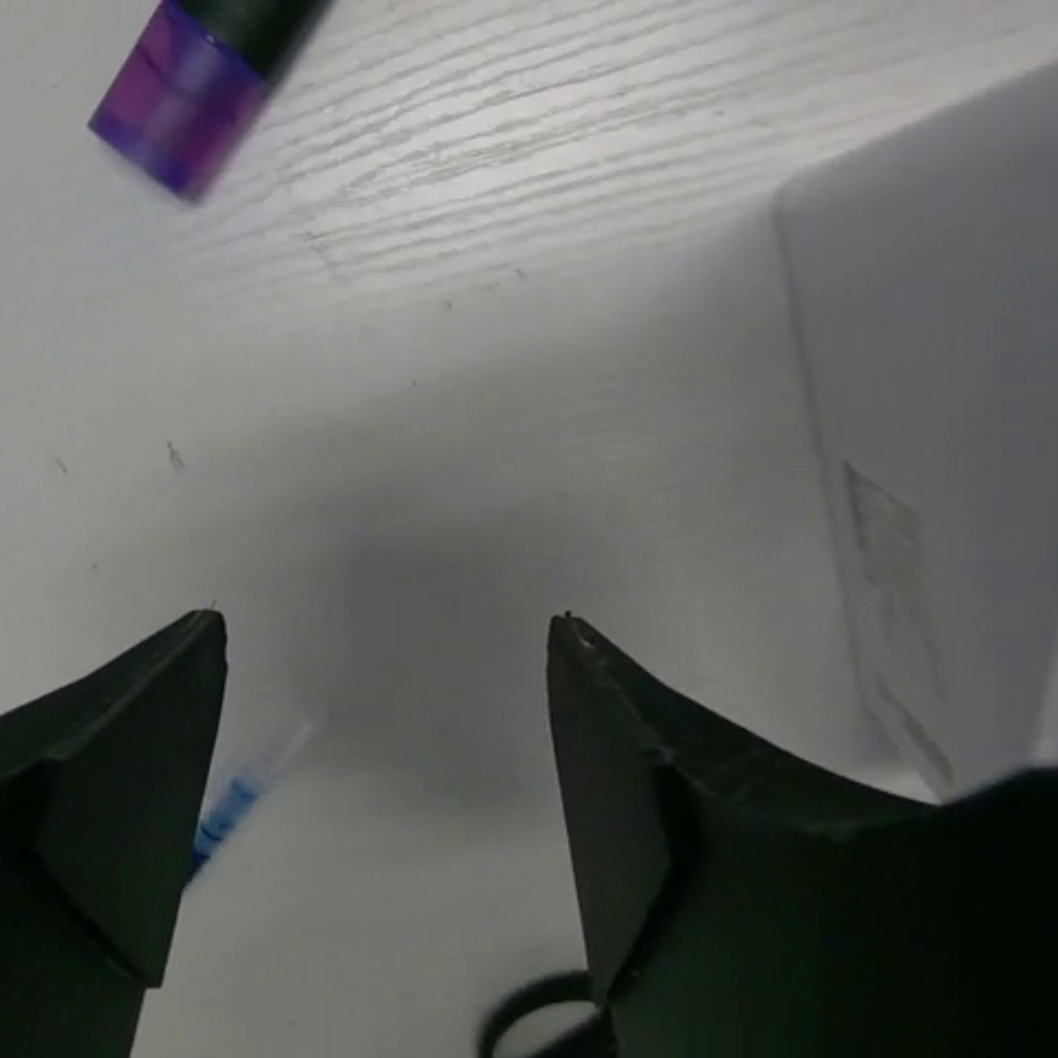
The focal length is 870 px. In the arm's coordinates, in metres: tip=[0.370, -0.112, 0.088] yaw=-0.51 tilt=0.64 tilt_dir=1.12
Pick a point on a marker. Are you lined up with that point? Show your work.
Marker: at (197, 78)
Where the gripper would land if lowered straight down: (408, 530)
Error right in the picture ≈ -0.044 m
Error up in the picture ≈ 0.104 m
Picture right, in the arm's axes = (cos(yaw), sin(yaw)) = (cos(-0.51), sin(-0.51)) = (0.873, -0.488)
Picture up, in the arm's axes = (-sin(yaw), cos(yaw)) = (0.488, 0.873)
Move = error right × picture right + error up × picture up = -0.044 × (0.873, -0.488) + 0.104 × (0.488, 0.873) = (0.012, 0.112) m
Goal = tip + move = (0.370, -0.112) + (0.012, 0.112) = (0.382, 0.000) m
Distance to move = √(0.012² + 0.112²) = 0.113 m
Lined up (within 0.02 m)? 0.113 ≥ 0.02, so no
